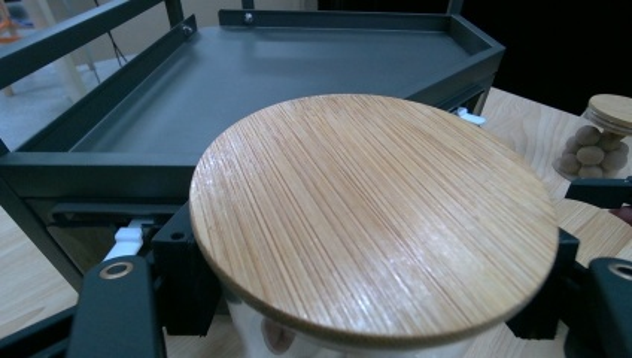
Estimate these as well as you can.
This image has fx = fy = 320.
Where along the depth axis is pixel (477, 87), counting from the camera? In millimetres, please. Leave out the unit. 248
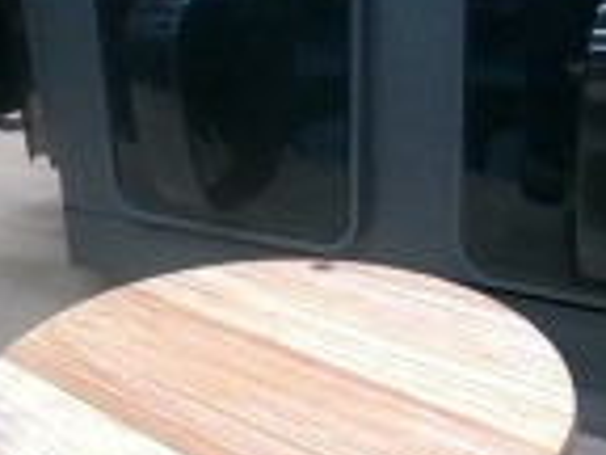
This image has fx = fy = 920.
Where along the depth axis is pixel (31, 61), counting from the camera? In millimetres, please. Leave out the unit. 339
